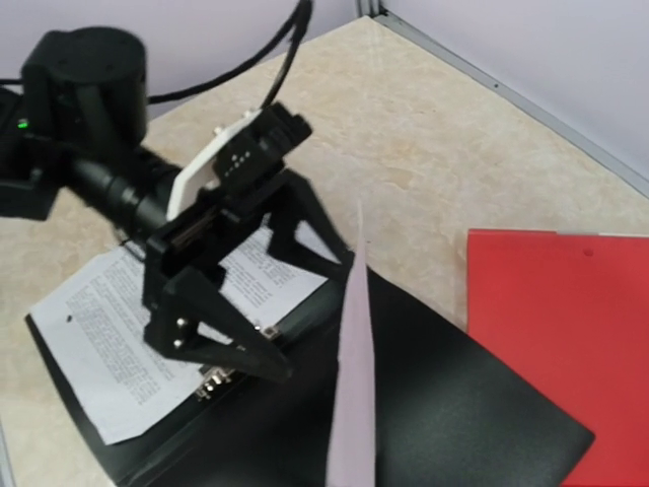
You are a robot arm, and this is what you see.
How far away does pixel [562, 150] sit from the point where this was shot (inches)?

22.4 inches or so.

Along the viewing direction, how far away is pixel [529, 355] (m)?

The camera is 0.410 meters from pixel [529, 355].

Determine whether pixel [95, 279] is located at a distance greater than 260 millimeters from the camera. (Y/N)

Y

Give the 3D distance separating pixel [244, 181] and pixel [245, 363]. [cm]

I get 9.9 centimeters.

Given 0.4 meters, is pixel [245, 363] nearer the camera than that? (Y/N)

Y

